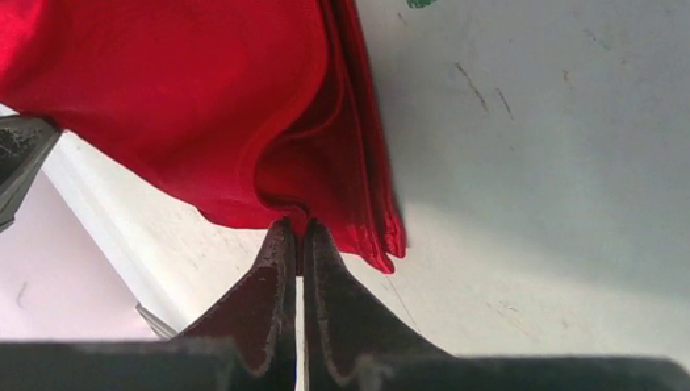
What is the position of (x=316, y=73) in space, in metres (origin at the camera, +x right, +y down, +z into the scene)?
(-0.006, -0.026, 0.121)

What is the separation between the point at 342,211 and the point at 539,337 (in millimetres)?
57

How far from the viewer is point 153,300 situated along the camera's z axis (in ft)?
2.153

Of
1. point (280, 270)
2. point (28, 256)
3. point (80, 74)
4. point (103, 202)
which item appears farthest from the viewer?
point (28, 256)

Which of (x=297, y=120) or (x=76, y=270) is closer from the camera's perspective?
(x=297, y=120)

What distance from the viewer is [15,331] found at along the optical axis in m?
0.770

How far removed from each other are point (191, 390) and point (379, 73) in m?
0.094

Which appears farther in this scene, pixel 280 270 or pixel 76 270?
pixel 76 270

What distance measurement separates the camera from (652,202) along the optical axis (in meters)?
0.090

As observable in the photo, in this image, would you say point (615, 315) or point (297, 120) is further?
point (297, 120)

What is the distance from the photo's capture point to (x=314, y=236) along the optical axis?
131 mm

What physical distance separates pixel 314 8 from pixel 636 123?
0.061 meters

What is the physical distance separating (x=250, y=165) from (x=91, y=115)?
111 millimetres

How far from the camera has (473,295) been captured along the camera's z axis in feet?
0.473

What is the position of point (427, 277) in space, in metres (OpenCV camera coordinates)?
(0.022, 0.022, 0.155)

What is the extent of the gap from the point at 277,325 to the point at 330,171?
70mm

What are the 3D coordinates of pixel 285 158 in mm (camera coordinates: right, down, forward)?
(-16, -10, 149)

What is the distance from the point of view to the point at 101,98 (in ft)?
0.688

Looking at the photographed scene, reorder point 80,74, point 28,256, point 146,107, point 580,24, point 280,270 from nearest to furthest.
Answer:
1. point 580,24
2. point 280,270
3. point 146,107
4. point 80,74
5. point 28,256

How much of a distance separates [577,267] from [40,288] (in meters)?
0.835

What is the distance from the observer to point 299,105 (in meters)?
0.130

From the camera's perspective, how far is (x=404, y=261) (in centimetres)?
16.0

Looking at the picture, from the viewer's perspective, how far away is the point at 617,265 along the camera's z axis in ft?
0.341
